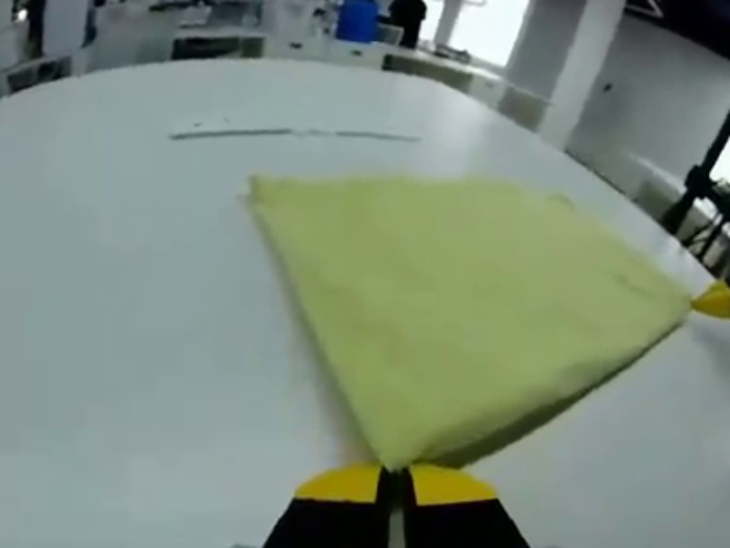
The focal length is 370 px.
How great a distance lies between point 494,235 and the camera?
0.838ft

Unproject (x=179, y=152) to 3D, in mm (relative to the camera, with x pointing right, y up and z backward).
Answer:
(-164, 110, -282)

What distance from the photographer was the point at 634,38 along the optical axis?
302.2cm

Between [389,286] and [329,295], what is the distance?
0.031m

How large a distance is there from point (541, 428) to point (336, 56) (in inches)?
94.19

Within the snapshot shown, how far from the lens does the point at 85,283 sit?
0.494ft

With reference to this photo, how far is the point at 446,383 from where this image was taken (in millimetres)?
140

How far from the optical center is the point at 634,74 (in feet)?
10.529

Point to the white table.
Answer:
[50, 350]

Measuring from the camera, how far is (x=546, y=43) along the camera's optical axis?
3272 millimetres

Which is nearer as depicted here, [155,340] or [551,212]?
[155,340]

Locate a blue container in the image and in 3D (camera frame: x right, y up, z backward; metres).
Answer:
[357, 18], at (-0.088, 1.761, -2.067)

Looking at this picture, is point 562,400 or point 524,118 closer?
point 562,400

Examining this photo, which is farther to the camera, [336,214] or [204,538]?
[336,214]

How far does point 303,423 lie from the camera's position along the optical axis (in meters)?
0.126

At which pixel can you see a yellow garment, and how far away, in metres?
(455,300), 0.184 metres

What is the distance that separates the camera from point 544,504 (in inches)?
4.38

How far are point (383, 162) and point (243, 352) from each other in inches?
9.71

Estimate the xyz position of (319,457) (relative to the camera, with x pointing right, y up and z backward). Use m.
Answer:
(-0.017, -0.063, -0.116)

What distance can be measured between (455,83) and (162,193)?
2.980 meters
